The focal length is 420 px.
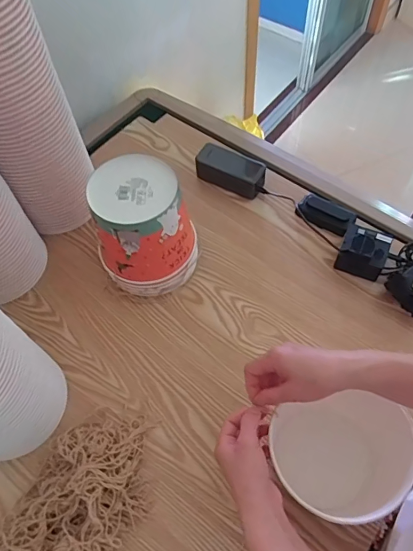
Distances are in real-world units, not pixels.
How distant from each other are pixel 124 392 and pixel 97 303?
16.4cm

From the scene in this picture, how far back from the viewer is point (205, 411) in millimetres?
617

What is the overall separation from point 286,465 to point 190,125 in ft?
2.30

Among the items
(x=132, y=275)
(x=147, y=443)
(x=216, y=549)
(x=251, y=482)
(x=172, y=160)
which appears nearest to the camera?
(x=251, y=482)

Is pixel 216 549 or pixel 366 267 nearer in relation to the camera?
pixel 216 549

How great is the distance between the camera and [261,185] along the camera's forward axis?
0.80 meters

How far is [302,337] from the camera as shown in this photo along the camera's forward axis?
67.3 cm

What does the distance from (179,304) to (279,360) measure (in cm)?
29.8

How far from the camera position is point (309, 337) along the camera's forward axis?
2.208ft

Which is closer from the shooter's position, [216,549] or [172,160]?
[216,549]

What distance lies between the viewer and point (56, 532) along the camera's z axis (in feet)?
1.67

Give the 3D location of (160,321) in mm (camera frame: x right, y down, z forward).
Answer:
(-75, 77, 696)

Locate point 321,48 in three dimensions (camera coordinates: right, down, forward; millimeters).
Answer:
(595, -1162, 2235)

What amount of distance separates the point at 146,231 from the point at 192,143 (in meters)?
0.37

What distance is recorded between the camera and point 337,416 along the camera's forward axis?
23.38 inches

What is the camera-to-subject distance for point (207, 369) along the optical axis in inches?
25.59

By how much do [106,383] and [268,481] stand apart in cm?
32.2

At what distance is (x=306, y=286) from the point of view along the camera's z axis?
71.6cm

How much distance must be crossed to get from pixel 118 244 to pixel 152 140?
37.4cm

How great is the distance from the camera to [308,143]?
7.347 feet

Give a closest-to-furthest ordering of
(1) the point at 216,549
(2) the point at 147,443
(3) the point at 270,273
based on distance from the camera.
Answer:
(1) the point at 216,549, (2) the point at 147,443, (3) the point at 270,273

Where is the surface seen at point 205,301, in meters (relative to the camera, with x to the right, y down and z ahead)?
(-0.001, 0.045, 0.711)

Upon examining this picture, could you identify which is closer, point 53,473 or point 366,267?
point 53,473
